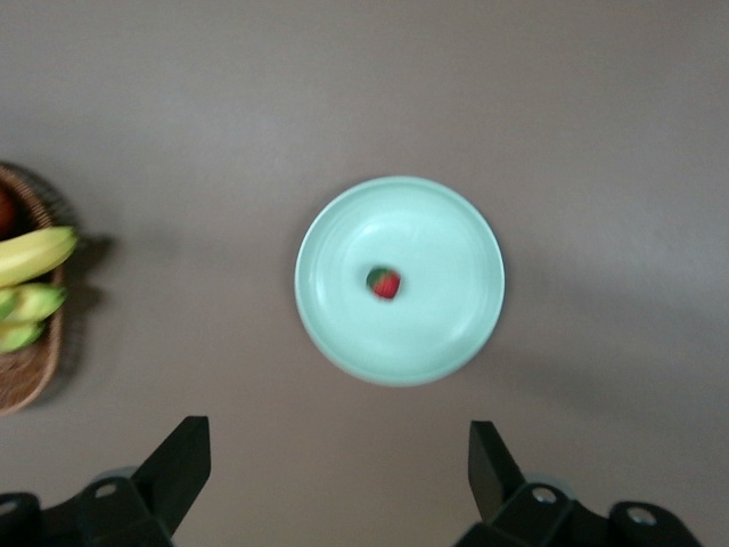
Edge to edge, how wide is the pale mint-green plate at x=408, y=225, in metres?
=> Approximately 0.200 metres
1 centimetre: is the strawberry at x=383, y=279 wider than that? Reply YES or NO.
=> YES
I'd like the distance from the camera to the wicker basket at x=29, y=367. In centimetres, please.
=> Approximately 48.3 centimetres
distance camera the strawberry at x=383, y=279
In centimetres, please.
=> Approximately 42.8 centimetres
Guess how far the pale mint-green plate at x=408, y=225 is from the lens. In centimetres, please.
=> Approximately 42.9 centimetres
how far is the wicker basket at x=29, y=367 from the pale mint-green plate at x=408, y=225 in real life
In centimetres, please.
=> Approximately 44.3 centimetres
